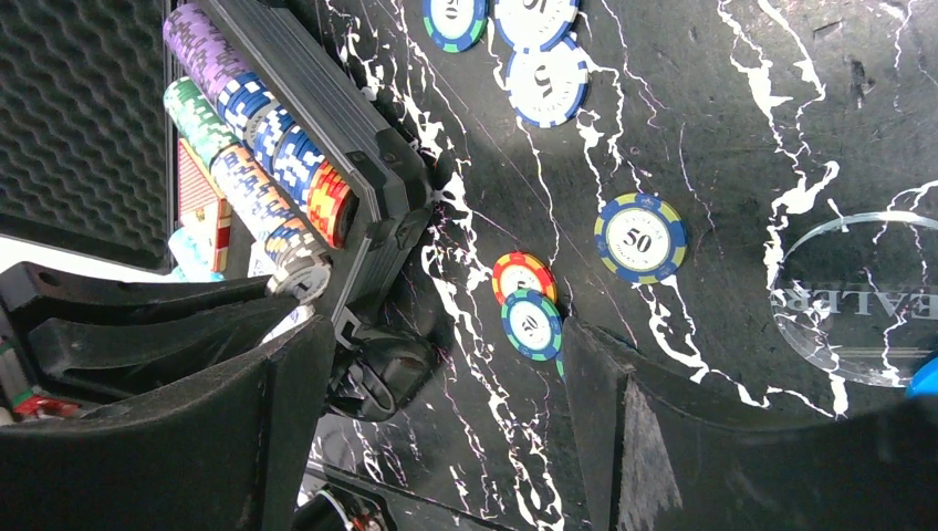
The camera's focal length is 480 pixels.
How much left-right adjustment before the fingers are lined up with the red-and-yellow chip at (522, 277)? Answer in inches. right: 1.4 in
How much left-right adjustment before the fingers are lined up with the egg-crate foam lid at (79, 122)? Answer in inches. left: 12.2 in
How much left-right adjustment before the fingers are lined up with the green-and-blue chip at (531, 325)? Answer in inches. right: 1.6 in
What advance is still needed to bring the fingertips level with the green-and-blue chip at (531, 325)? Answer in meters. ~0.057 m
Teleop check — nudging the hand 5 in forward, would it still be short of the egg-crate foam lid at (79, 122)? yes
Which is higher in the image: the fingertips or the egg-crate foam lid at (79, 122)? the egg-crate foam lid at (79, 122)
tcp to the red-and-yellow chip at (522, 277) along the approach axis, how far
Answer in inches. ~3.0 in
